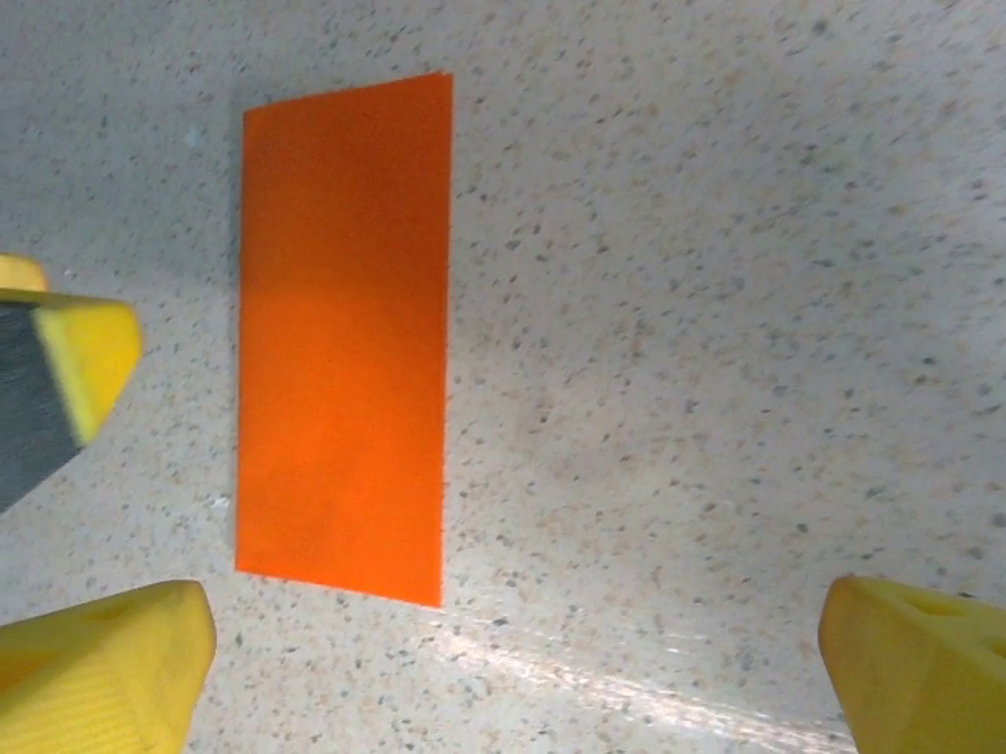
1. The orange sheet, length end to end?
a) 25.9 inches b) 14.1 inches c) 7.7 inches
c)
